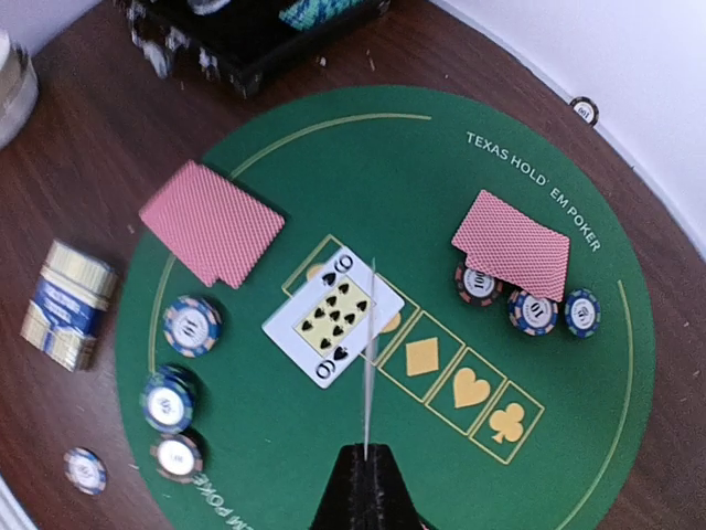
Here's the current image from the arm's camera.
distance camera the card box at 68,305
A. 13.0 centimeters
B. 23.7 centimeters

B

Report the depth value at the surface at 154,103.
A. 30.9 centimeters
B. 20.7 centimeters

A

the surface at 290,87 vs the surface at 233,377, which is further away
A. the surface at 290,87
B. the surface at 233,377

A

